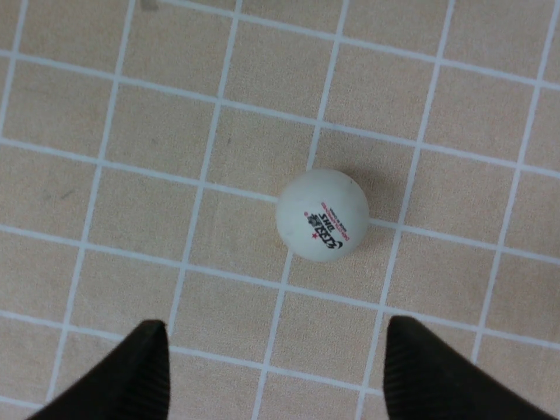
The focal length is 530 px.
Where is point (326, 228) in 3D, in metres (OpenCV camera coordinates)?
(0.019, 0.008, 0.210)

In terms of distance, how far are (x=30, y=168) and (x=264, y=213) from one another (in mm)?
111

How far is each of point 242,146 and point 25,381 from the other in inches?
5.94

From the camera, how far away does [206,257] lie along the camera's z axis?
0.25 metres

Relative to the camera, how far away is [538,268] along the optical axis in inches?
10.10

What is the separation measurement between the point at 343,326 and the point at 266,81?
12.1 centimetres

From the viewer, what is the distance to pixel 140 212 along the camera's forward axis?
24.6 centimetres

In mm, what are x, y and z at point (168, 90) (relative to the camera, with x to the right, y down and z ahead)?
(-52, -56, 245)

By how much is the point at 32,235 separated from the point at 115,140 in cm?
5.9

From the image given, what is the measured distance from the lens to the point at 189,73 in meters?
0.24

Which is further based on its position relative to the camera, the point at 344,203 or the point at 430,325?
the point at 430,325

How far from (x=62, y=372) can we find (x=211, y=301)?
0.08 meters

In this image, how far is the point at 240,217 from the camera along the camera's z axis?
0.814 feet

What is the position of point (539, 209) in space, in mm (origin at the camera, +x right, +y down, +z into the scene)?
(122, 0, 256)

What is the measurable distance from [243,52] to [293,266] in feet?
0.34

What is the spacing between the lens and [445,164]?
0.830 feet

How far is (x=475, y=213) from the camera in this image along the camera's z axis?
0.834ft

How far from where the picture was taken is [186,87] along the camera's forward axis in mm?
245

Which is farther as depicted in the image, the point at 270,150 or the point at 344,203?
the point at 270,150

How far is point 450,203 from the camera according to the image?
0.831ft
